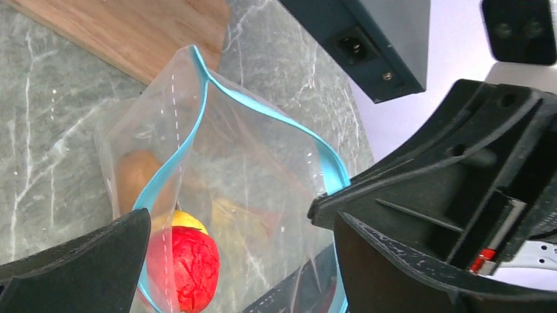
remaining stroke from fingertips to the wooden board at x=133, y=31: 31.6 centimeters.
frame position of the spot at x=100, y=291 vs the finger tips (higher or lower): Lower.
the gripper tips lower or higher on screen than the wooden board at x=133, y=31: Lower.
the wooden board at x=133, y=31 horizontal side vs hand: Left.
